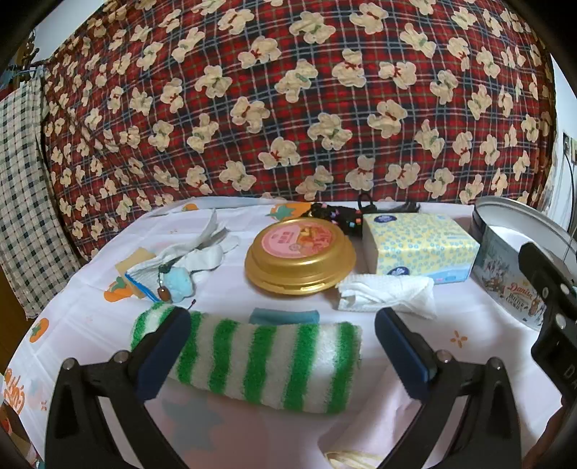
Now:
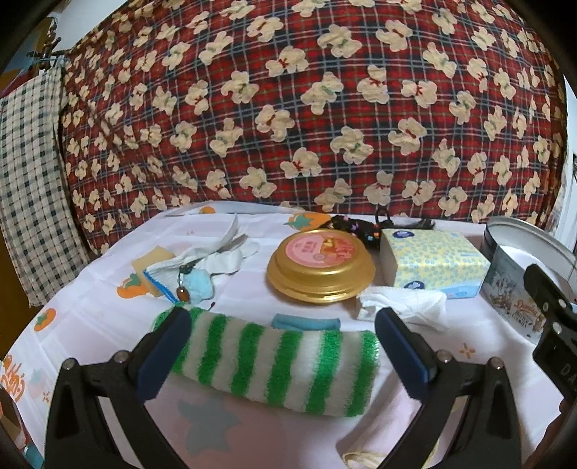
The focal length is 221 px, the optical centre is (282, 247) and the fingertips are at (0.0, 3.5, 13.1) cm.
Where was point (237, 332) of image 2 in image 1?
[212, 329]
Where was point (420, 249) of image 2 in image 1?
[402, 233]
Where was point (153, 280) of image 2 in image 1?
[135, 282]
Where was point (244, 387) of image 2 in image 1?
[221, 384]
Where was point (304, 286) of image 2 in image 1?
[280, 278]
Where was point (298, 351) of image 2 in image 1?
[274, 347]
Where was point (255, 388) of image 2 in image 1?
[232, 385]
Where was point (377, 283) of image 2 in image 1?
[359, 271]
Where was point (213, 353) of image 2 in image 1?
[190, 351]
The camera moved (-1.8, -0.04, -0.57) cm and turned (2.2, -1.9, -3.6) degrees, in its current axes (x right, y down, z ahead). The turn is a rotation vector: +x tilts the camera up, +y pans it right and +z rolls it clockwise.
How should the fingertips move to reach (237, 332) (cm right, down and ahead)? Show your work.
In image 1: (212, 329)
Lens distortion: too large to triangulate
Depth by eye ~ 15.7 cm
Right of the camera ~ -3.4 cm
Down from the camera ~ 6.5 cm
From the fingertips = (right, down, depth) - fingertips = (-3.4, 6.5, 15.7) - (0.0, 3.5, 13.1) = (-3.4, 3.0, 2.6) cm
Would closing now pinch that exact spot? no
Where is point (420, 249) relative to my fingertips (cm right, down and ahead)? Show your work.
In image 1: (402, 233)
Lens distortion: too large to triangulate
Depth by eye ~ 21.1 cm
Right of the camera ~ 15.4 cm
Down from the camera ~ 0.3 cm
From the fingertips = (right, down, depth) - fingertips = (15.4, 0.3, 21.1) - (0.0, 3.5, 13.1) = (15.4, -3.2, 8.0) cm
Would closing now pinch that exact spot? no
